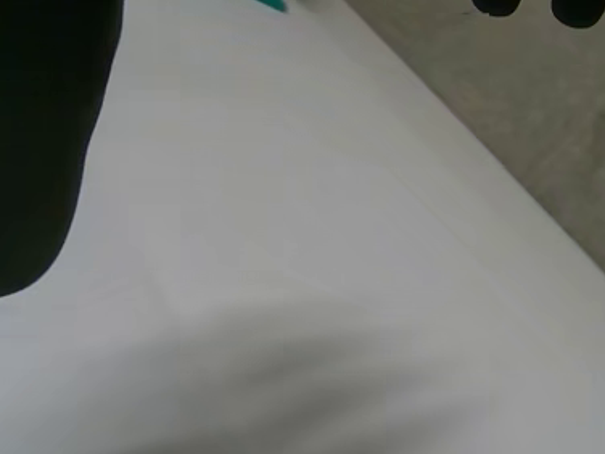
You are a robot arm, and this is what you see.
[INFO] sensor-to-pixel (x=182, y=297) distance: 261 mm
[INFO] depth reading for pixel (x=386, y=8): 859 mm
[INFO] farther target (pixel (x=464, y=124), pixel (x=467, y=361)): Pixel (x=464, y=124)
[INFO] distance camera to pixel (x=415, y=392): 296 mm
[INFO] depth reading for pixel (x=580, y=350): 443 mm
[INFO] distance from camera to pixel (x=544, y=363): 395 mm
